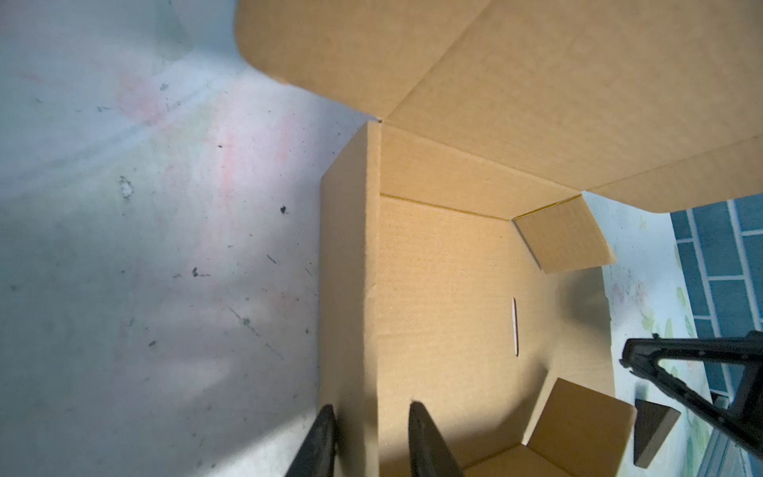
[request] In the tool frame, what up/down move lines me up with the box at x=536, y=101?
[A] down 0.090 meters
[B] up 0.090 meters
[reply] [B] up 0.090 meters
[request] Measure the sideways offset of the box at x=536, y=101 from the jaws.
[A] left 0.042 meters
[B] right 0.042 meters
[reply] [B] right 0.042 meters
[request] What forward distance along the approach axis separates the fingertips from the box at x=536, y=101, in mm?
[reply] 16 millimeters.
